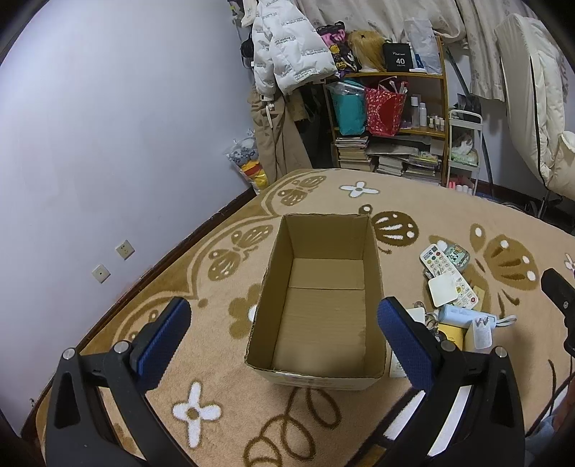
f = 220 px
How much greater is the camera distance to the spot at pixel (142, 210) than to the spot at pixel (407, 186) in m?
0.478 m.

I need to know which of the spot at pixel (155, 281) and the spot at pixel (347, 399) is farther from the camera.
The spot at pixel (155, 281).

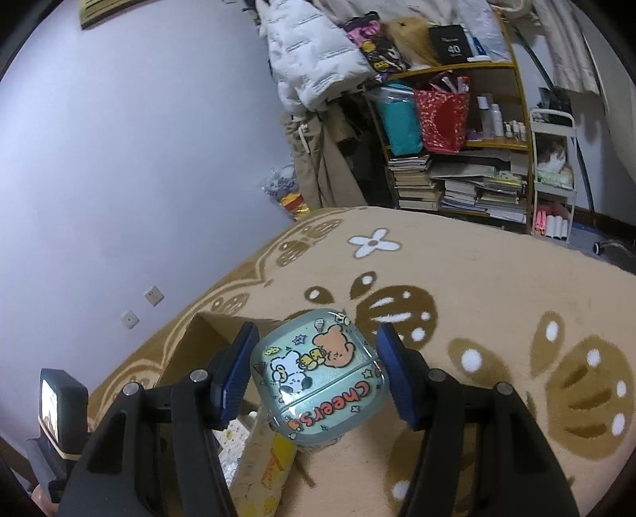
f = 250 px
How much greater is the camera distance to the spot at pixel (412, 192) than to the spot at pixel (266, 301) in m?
0.626 m.

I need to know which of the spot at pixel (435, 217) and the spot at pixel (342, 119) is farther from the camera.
The spot at pixel (342, 119).

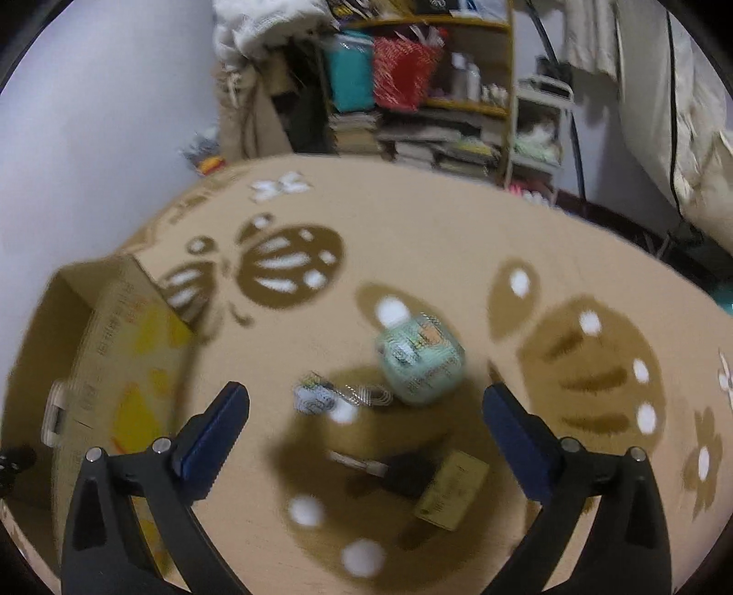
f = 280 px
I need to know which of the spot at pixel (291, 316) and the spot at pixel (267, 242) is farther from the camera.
The spot at pixel (267, 242).

